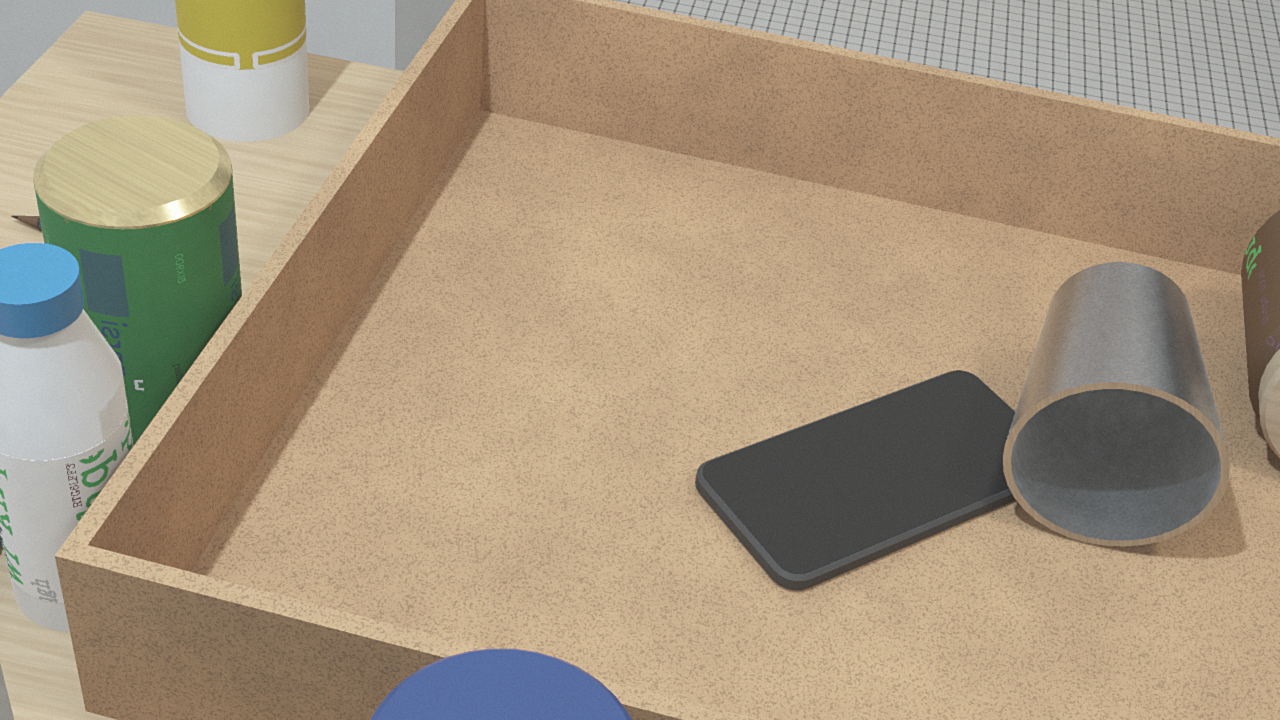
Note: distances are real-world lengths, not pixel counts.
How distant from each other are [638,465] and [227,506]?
0.157 m

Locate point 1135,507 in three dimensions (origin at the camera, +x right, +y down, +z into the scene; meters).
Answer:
(0.193, 0.057, 0.637)

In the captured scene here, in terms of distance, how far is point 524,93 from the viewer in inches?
32.15

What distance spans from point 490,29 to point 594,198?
0.100 m

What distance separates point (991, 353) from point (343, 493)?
0.290m

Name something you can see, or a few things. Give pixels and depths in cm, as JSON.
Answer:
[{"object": "can", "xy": [145, 243], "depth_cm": 54.7}, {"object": "cup", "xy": [1117, 436], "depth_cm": 66.5}]

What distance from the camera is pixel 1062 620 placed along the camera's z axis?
1.979 ft

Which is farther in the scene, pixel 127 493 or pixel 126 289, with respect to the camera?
pixel 126 289

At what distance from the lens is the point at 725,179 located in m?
0.803

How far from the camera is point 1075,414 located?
26.43 inches

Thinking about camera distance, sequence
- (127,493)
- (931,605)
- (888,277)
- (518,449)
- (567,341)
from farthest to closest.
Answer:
(888,277), (567,341), (518,449), (931,605), (127,493)

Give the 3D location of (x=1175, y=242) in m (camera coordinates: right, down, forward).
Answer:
(0.255, -0.056, 0.780)

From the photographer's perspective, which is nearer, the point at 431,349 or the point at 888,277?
the point at 431,349

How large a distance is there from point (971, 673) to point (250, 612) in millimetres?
255

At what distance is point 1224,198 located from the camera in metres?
0.760

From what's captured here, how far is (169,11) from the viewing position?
1687 mm

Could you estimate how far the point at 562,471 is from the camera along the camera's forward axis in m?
0.637

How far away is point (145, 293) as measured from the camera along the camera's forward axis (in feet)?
1.839
